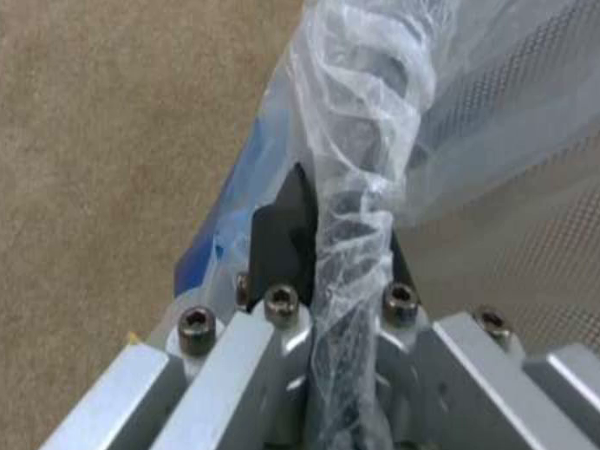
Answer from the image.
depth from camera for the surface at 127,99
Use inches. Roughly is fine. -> 18in
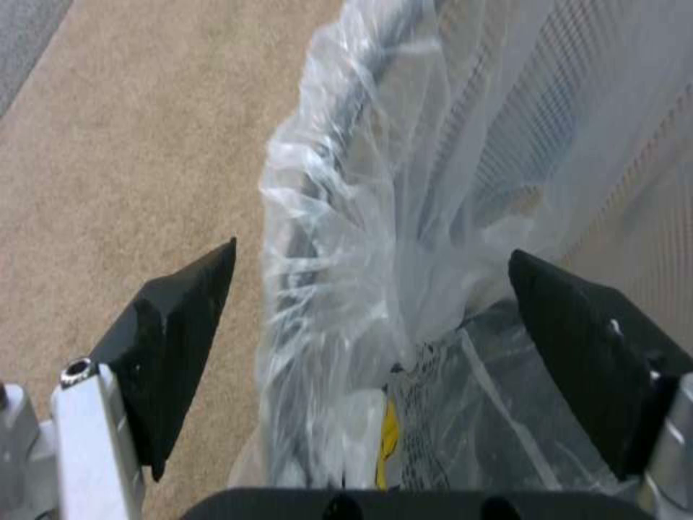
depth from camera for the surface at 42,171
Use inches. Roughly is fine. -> 19in
